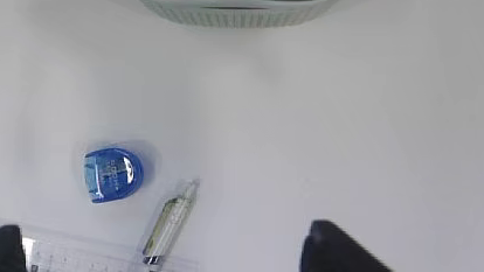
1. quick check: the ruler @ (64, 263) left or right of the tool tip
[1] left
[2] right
1
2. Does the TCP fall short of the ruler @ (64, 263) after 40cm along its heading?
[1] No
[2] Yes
1
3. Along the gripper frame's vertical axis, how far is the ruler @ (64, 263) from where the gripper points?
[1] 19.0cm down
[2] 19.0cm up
1
